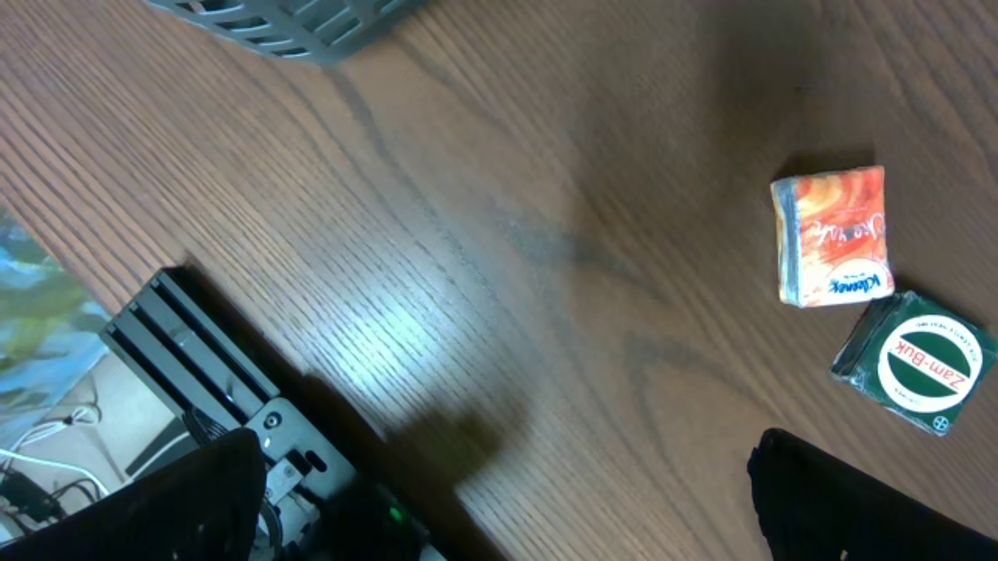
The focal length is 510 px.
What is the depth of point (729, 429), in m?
0.314
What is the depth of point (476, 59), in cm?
30.5
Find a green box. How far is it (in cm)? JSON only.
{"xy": [916, 357], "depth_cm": 28.2}
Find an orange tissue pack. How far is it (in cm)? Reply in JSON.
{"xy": [830, 203], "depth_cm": 27.1}
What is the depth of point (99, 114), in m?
0.317
